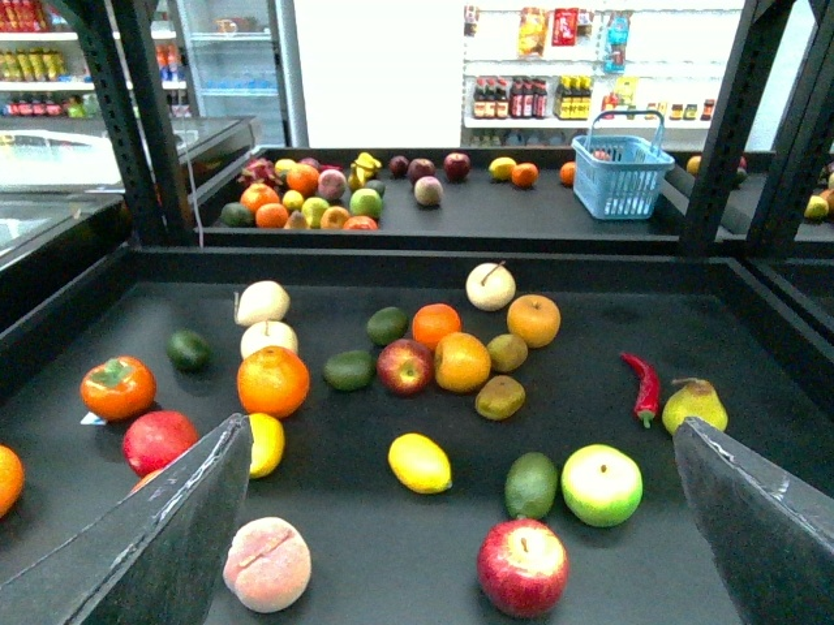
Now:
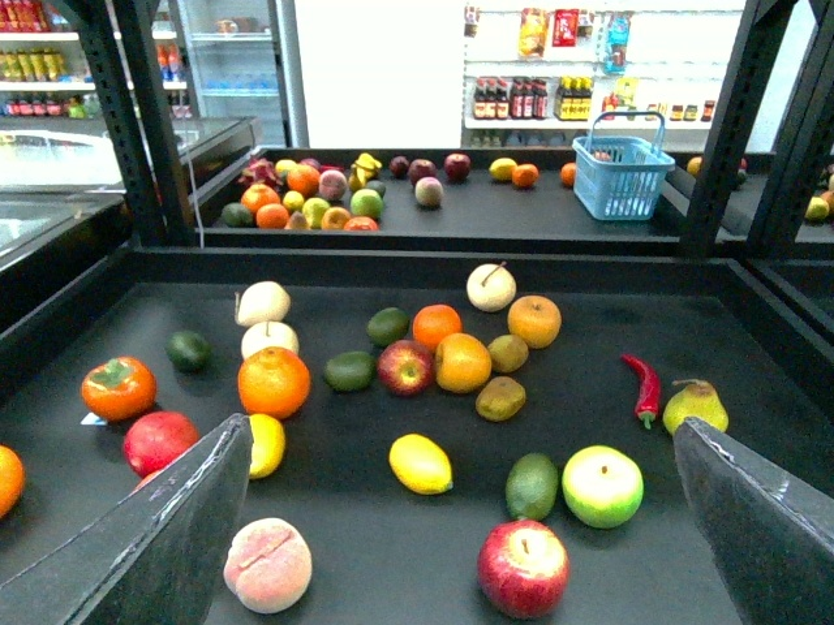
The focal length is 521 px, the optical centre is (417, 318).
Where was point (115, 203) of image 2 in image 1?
[114, 203]
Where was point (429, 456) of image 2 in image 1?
[428, 455]
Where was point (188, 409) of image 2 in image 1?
[187, 409]
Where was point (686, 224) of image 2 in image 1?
[685, 223]
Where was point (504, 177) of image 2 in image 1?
[504, 176]
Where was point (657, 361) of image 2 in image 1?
[656, 360]
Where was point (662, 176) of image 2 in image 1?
[662, 175]
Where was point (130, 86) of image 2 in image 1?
[129, 86]
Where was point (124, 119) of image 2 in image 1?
[123, 119]
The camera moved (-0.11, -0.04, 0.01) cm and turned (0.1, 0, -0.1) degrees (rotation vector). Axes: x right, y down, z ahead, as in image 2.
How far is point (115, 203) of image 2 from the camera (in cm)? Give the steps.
In image 1: (114, 203)
Lens distortion: small
Without the rotation = (114, 203) rotated by (-0.1, 0, 0.1) degrees = (114, 203)
Shift in x = 114 - 115 = -1 px, too small to triangulate
Estimated depth: about 106.1 cm
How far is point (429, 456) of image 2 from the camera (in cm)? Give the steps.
In image 1: (428, 455)
Lens distortion: small
Without the rotation = (428, 455) rotated by (-0.1, 0, 0.1) degrees = (428, 456)
Shift in x = 428 - 429 = -1 px, too small to triangulate
Estimated depth: about 60.8 cm
